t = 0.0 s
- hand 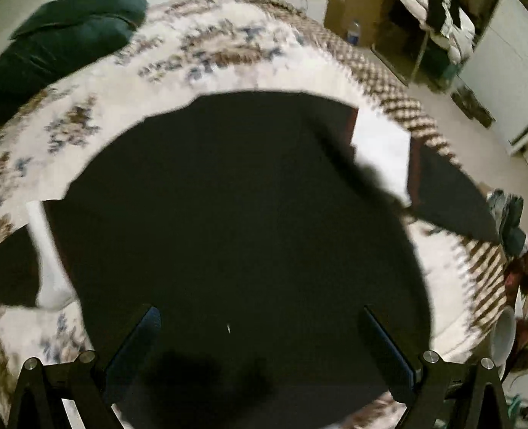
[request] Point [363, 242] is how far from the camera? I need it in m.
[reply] 0.153 meters
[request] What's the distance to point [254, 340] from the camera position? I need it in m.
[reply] 0.128 meters
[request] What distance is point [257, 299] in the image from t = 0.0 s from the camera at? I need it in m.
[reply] 0.138 meters
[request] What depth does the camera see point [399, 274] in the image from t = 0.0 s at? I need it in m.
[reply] 0.144 meters
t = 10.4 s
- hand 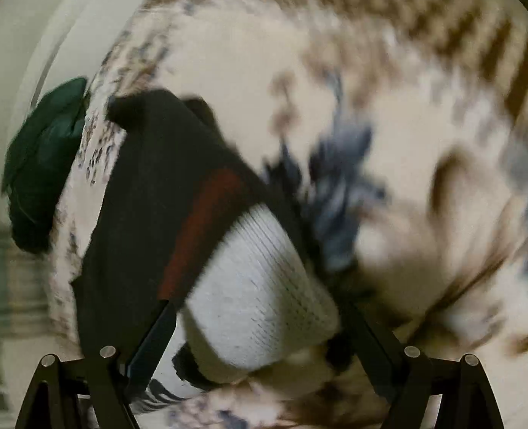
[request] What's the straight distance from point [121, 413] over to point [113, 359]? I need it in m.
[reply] 0.029 meters
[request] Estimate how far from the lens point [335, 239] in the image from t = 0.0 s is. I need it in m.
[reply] 0.154 meters
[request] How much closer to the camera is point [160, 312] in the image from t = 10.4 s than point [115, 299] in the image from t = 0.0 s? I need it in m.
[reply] 0.037 meters
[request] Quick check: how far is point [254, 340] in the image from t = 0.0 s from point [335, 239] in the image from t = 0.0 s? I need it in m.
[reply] 0.085 meters
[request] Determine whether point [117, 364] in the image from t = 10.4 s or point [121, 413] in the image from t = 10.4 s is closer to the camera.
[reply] point [121, 413] in the image from t = 10.4 s
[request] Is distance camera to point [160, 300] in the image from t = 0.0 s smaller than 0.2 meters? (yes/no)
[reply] yes
